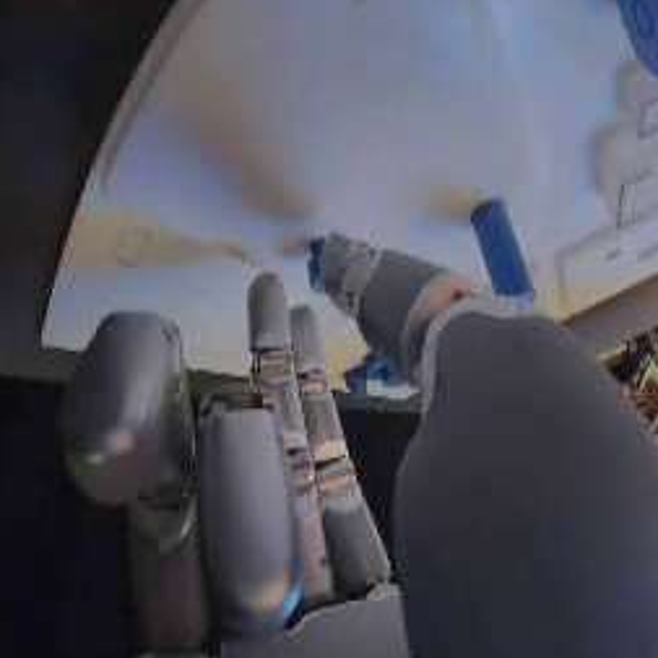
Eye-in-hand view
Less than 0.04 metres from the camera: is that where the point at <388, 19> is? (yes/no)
no
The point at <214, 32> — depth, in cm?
7.7 centimetres
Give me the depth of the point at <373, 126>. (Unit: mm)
110 millimetres
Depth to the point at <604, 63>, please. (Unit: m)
0.090 metres
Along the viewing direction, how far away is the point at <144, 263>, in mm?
141 millimetres
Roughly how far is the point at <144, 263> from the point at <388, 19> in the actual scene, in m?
0.118 metres
